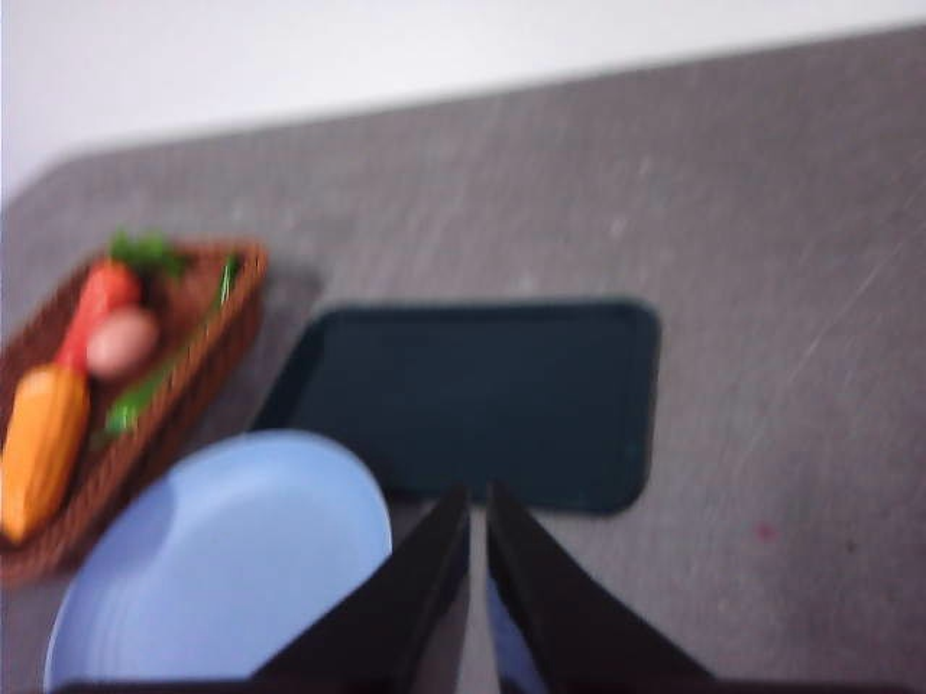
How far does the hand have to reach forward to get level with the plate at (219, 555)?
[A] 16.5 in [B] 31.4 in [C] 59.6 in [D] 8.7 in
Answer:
[D]
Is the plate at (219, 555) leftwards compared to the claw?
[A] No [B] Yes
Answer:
[B]
